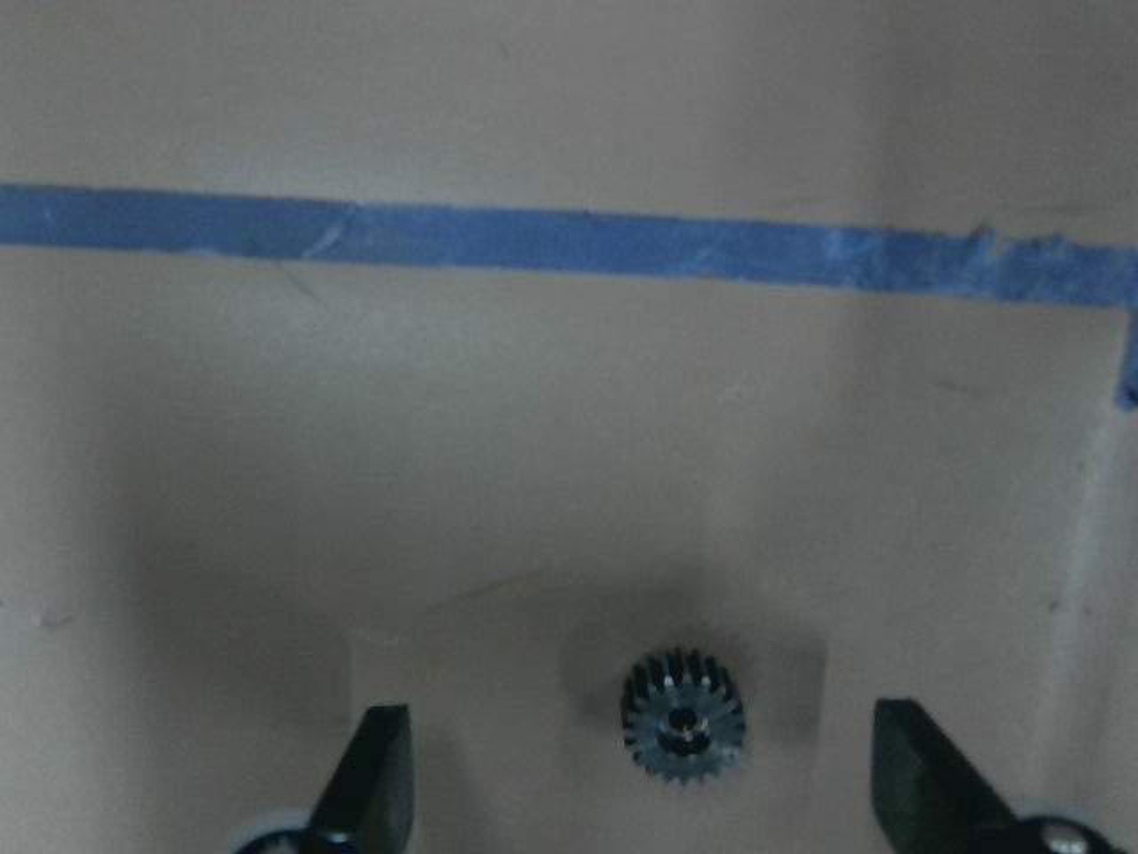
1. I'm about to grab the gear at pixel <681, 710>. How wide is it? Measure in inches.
about 0.8 inches
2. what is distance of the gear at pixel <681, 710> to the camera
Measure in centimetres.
about 14.8 centimetres
